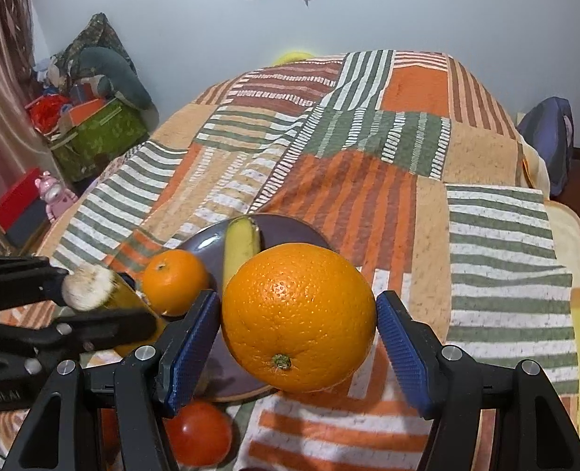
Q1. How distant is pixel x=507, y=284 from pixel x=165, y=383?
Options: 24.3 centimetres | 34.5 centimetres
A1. 24.3 centimetres

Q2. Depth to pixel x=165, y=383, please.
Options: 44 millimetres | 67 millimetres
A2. 67 millimetres

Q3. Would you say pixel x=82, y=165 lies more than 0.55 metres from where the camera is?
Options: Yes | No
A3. Yes

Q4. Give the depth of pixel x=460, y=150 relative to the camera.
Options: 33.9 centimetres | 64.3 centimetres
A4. 33.9 centimetres

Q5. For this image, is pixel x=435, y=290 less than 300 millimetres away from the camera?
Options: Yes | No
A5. Yes

